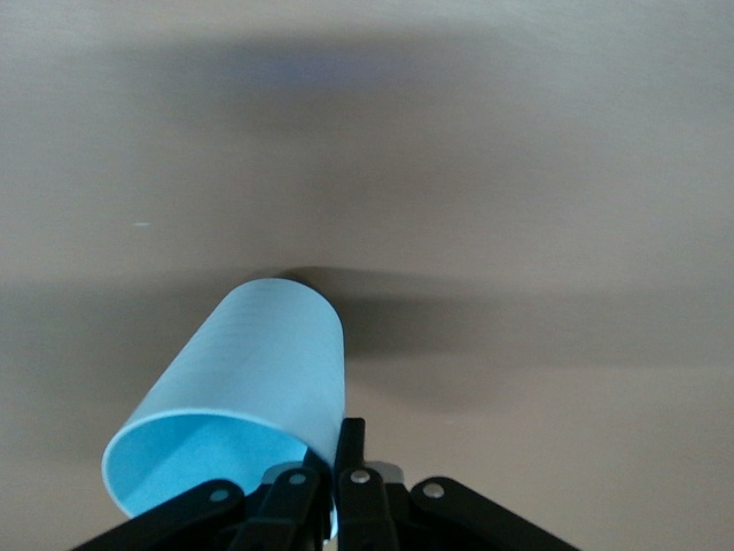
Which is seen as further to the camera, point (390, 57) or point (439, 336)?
point (439, 336)

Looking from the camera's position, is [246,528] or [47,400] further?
[47,400]

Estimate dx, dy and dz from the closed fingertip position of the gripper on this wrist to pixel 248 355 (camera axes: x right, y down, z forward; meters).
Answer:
(-0.029, -0.034, -0.019)

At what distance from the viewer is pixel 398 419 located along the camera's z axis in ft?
0.773

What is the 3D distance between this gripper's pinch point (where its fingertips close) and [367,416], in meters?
0.075

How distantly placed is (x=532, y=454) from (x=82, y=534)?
0.336 meters

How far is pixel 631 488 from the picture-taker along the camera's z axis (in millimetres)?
241

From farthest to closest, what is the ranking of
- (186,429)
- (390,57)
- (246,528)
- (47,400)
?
(47,400) → (186,429) → (390,57) → (246,528)

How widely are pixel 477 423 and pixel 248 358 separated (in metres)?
0.138

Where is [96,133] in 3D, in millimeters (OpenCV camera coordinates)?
(-111, -58, 179)

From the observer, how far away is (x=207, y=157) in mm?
178

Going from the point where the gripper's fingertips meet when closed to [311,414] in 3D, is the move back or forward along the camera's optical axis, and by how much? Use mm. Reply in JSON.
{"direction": "back", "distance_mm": 28}

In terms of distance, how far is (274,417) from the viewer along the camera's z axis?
4.95 inches

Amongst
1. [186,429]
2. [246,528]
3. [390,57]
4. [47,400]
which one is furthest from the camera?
[47,400]

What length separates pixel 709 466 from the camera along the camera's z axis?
0.226m

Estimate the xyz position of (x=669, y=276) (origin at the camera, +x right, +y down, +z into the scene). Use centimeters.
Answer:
(12.2, -0.1, 17.9)

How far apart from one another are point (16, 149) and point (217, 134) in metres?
0.091

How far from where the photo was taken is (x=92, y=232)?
0.663ft

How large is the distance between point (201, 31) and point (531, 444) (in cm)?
24.1

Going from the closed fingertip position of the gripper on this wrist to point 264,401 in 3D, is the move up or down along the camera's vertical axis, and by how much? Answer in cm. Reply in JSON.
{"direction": "up", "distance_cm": 2.4}

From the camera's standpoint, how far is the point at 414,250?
0.187 m

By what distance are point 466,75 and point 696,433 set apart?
20.5 cm

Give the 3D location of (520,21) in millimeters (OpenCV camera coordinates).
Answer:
(49, -83, 143)

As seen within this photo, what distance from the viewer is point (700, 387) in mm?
203

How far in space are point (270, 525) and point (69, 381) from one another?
0.731 feet

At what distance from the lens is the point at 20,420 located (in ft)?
0.905

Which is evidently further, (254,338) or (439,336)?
(439,336)
